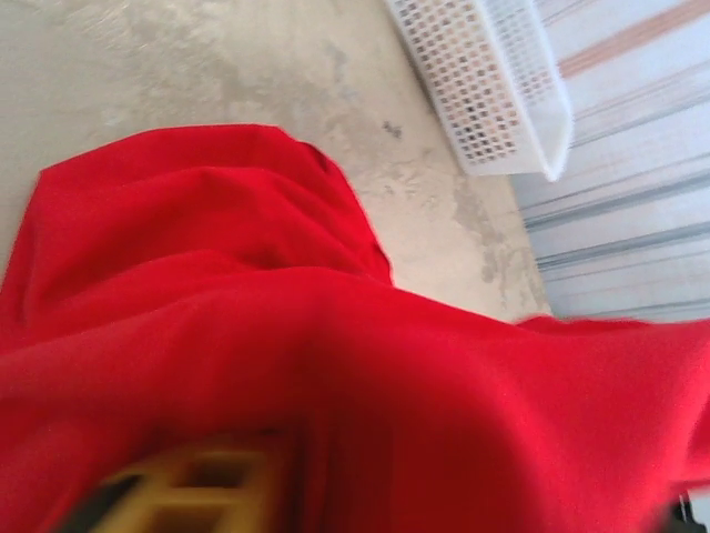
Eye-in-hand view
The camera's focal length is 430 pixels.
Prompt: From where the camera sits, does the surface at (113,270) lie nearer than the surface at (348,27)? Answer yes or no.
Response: yes

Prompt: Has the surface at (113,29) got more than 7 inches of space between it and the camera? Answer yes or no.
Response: yes

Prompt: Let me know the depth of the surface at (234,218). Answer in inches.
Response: 9.1

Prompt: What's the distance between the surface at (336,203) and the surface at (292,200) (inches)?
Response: 2.2

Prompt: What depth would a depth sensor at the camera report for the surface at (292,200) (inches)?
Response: 10.8

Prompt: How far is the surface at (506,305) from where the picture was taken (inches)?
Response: 22.8

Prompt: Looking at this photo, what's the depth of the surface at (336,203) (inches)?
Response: 12.7

